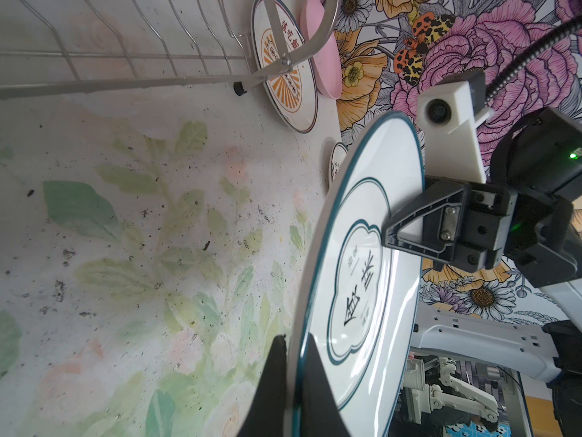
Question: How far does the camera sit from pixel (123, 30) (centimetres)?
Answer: 20.0 cm.

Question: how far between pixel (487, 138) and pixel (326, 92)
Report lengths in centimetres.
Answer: 41.6 cm.

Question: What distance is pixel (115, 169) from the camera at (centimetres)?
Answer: 18.9 cm.

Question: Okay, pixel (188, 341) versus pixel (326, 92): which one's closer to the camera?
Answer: Pixel (188, 341).

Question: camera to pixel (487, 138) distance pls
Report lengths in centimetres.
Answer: 58.8 cm.

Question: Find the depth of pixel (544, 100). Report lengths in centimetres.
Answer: 52.8 cm.

